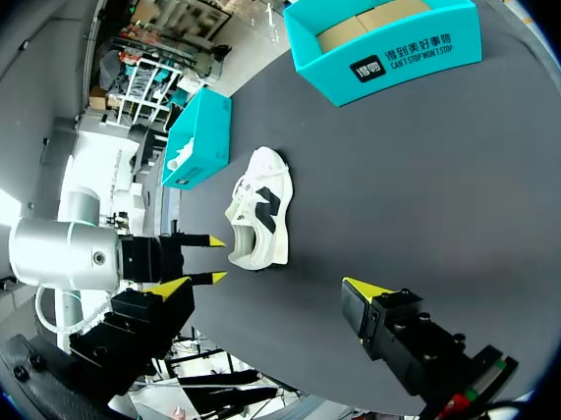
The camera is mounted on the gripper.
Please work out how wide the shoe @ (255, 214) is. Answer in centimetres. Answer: About 12.5 cm, judging by the image.
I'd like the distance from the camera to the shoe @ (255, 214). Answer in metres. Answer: 0.418 m, roughly.
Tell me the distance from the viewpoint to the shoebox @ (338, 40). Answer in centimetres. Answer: Roughly 39.0 cm.
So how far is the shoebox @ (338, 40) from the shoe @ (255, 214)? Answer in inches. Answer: The distance is about 19.7 in.
